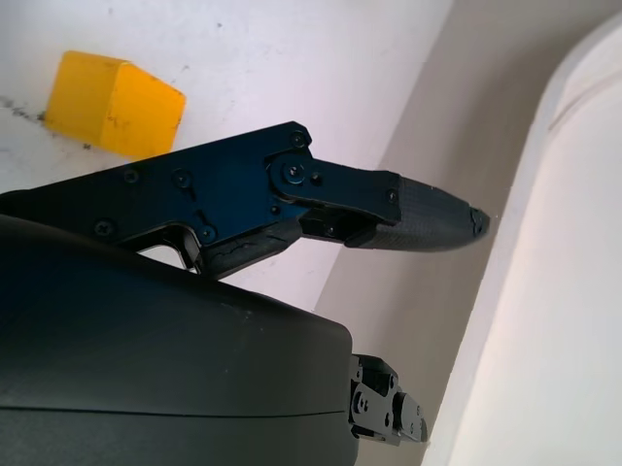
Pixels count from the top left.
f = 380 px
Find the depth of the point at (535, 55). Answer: 0.945 m.
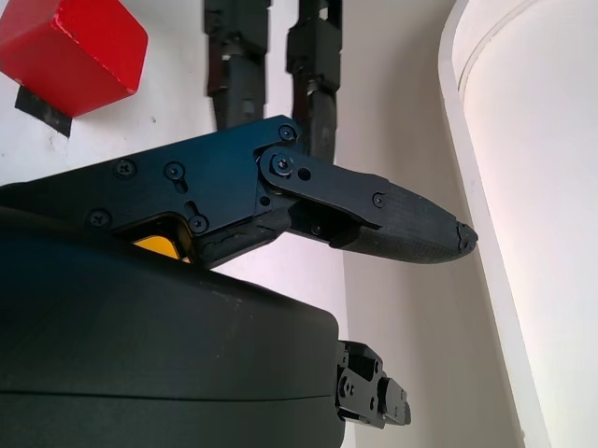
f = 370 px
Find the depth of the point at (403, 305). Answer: 0.768 m.
